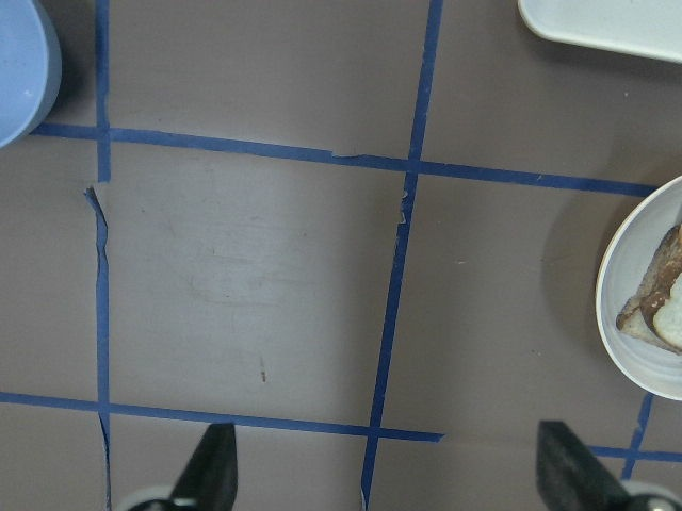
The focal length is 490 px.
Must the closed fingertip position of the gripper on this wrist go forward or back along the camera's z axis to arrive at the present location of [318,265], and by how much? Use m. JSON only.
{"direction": "forward", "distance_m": 0.248}

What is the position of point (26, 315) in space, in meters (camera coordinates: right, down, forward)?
(-0.268, 0.049, 0.416)

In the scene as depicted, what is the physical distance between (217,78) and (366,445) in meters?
0.337

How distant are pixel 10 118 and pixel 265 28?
200mm

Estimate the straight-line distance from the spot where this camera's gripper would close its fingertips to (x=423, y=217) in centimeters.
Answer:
26.0

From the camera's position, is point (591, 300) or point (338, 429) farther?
point (338, 429)

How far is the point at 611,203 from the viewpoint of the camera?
0.398m

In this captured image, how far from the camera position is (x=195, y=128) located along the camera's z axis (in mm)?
379

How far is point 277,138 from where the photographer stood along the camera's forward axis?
0.382 metres

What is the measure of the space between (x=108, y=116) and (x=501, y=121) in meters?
0.301

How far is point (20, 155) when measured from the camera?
383 millimetres

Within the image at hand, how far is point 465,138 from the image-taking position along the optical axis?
0.383 metres

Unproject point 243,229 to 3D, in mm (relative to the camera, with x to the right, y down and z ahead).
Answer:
(-81, -23, 400)

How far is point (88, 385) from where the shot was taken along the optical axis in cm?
43.3

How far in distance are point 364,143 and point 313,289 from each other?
126mm

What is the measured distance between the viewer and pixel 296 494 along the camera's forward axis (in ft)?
1.521

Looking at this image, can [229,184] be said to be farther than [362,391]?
No

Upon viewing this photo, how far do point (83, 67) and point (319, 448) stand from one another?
0.370 m

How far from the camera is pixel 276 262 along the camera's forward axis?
407mm

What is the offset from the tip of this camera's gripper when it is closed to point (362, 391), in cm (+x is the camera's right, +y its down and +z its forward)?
(0.4, 6.1, 27.7)

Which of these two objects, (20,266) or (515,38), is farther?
(20,266)

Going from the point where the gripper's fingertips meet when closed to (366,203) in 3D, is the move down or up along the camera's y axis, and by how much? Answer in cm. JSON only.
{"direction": "up", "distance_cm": 10.0}

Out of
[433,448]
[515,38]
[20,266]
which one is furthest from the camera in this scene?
[433,448]

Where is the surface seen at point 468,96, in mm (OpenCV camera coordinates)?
(95, -123, 375)

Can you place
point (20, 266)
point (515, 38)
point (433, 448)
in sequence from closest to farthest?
point (515, 38), point (20, 266), point (433, 448)

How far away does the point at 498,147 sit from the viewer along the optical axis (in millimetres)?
385

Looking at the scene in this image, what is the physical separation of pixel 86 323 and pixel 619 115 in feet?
1.518
